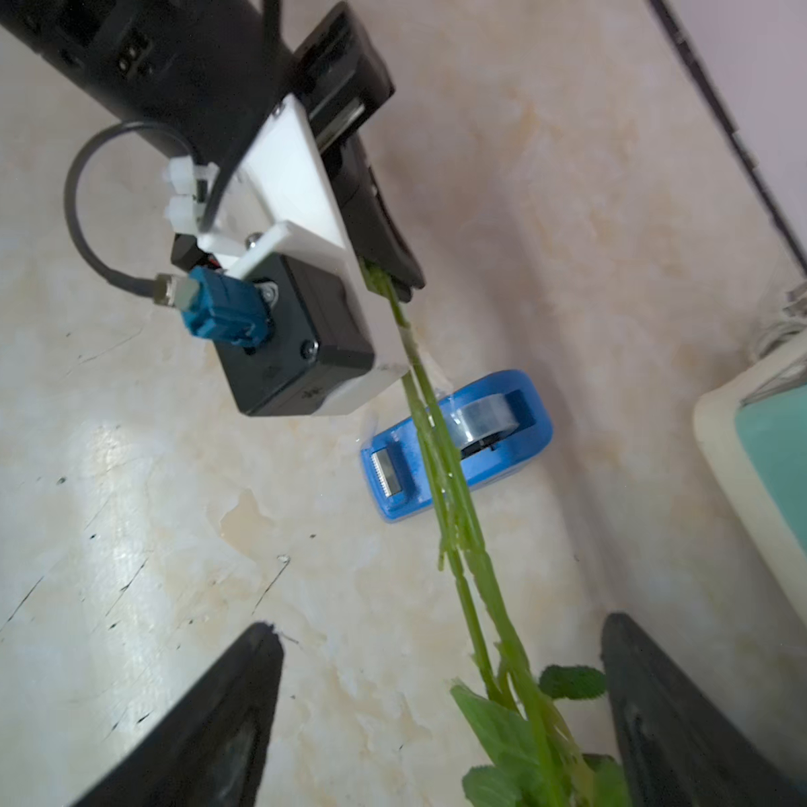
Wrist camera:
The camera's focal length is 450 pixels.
**Question:** Quick one: depth of the blue tape dispenser, in m? Leave out the unit.
**Answer:** 0.263

**Question:** What lateral offset separates the blue tape dispenser from the gripper's fingertips, in m?
**Answer:** right 0.032

